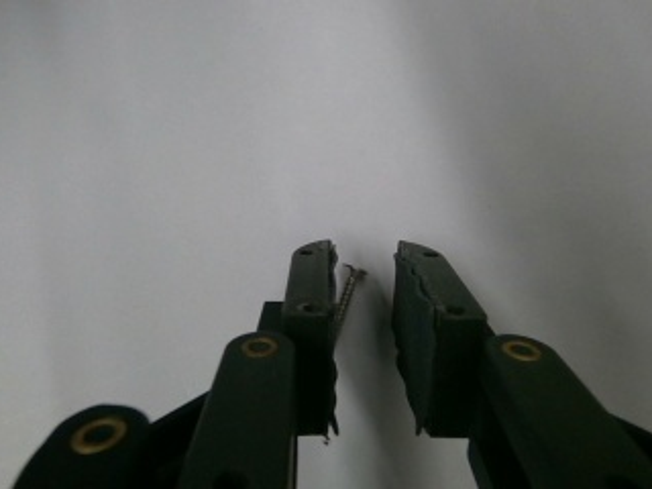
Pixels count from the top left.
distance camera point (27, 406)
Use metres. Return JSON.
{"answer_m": 0.121}
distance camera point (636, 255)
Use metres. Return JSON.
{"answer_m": 0.110}
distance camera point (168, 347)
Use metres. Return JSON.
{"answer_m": 0.120}
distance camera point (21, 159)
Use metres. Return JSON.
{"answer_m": 0.141}
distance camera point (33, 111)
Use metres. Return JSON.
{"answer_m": 0.145}
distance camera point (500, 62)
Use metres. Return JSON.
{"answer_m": 0.127}
